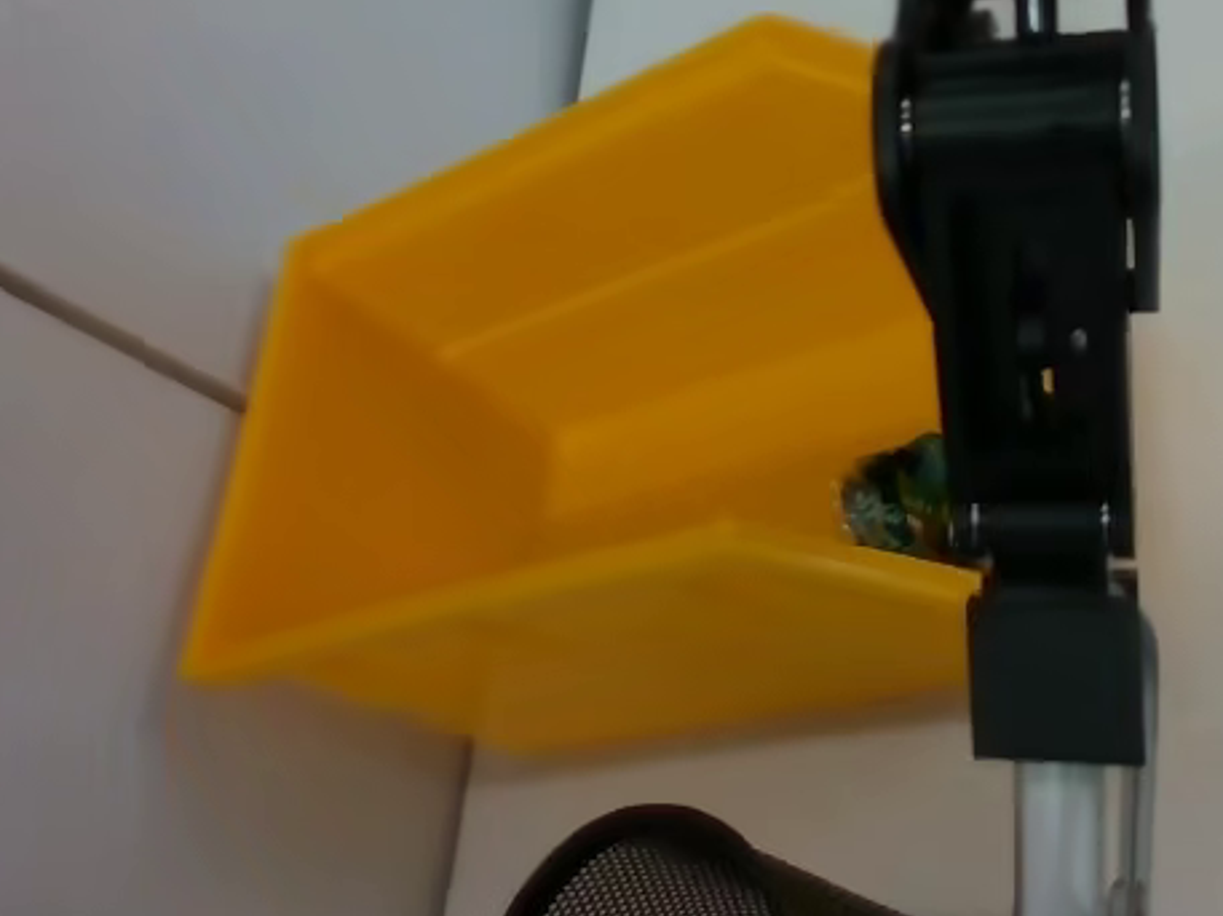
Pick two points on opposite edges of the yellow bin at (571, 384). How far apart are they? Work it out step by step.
Real span ≈ 17.1 cm
Opposite edges: (493, 151), (602, 744)
Span in the image = √((602 − 493)² + (744 − 151)²) = 603 px
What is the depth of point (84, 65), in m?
0.48
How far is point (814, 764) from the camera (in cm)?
43.1
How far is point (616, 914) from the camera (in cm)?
33.1
